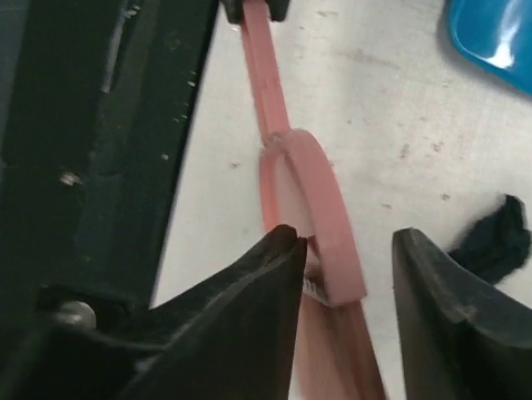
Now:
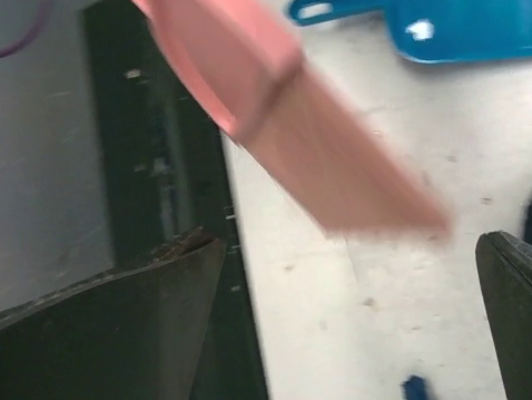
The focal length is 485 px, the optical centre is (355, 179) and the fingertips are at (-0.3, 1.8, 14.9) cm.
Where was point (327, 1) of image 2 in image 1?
out of view
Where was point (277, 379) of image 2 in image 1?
[173, 258]
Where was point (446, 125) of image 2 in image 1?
[446, 116]
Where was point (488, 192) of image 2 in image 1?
[450, 191]
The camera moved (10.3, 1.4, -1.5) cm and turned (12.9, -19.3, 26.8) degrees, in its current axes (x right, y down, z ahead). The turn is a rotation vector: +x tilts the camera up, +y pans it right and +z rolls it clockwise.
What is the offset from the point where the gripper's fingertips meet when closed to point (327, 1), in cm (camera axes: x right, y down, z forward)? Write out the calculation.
In image 1: out of view, so can't triangulate
Depth by eye ≈ 35.4 cm
Right of the camera = (x - centre x) · depth / focal length = (327 - 355) · 35.4 / 485 = -2.0 cm
Down from the camera = (y - centre y) · depth / focal length = (1 - 179) · 35.4 / 485 = -13.0 cm
Offset = (right, down, depth) - fingertips = (-2.0, -13.0, 35.4) - (-0.3, 1.8, 14.9) = (-1.7, -14.8, 20.5) cm
Between the fingers? no
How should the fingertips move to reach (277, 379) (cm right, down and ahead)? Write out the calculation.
In image 1: (173, 258)
Lens distortion: small
Corrected for the turn = (173, 258) rotated by (-12.9, 19.3, -26.8) degrees = (413, 406)
Disparity in x = 413 - 277 = 136 px
Pixels from centre = 413 - 355 = 58 px
Depth = (focal length · move right - pixels from centre · move ahead) / disparity = (485 · 10.3 - 58 · (-1.5)) / 136 = (4995.5 - (-87)) / 136 = 5082.5 / 136 = 37.4 cm
Right of the camera = (x - centre x) · depth / focal length = (277 - 355) · 37.4 / 485 = -6.0 cm
Down from the camera = (y - centre y) · depth / focal length = (379 - 179) · 37.4 / 485 = 15.4 cm
Offset = (right, down, depth) - fingertips = (-6.0, 15.4, 37.4) - (-0.3, 1.8, 14.9) = (-5.7, 13.6, 22.5) cm
Between the fingers? no
